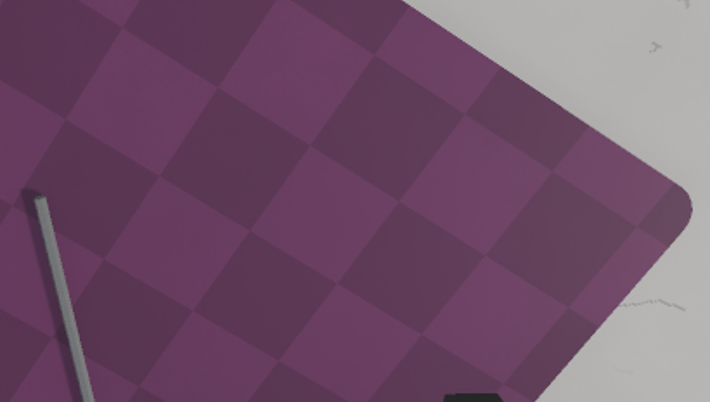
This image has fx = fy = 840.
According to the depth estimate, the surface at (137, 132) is 20.0cm from the camera.
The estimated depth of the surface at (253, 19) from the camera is 19.5cm.
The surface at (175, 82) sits 19.7cm from the camera.
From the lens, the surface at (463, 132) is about 21.3cm away.
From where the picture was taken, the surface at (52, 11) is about 18.7cm away.
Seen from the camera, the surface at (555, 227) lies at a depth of 22.6cm.
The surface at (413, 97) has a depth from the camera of 20.8cm.
